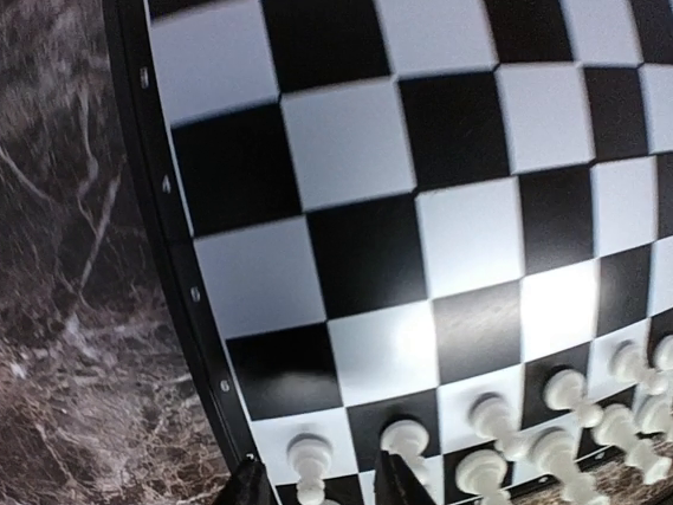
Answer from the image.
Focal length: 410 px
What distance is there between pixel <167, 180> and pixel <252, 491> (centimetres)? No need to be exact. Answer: 8
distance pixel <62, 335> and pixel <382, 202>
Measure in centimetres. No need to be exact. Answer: 13
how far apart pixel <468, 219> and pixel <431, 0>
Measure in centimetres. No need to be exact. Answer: 6
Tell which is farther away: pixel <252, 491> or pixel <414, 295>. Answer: pixel <414, 295>
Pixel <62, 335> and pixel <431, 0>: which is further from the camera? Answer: pixel <62, 335>
